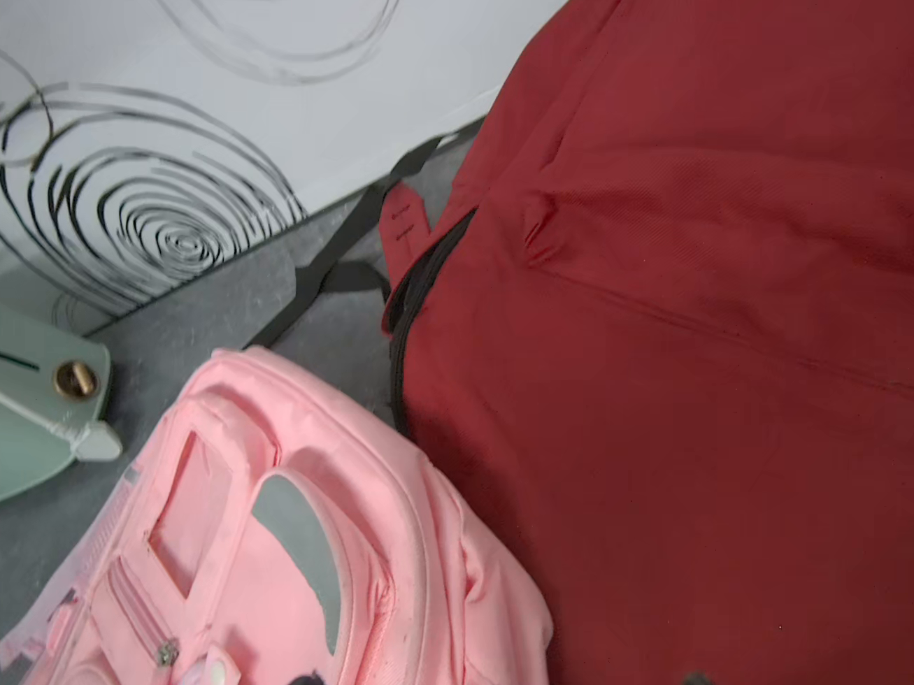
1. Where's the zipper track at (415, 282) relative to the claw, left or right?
Left.
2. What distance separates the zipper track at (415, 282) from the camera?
Depth: 31.4 centimetres.
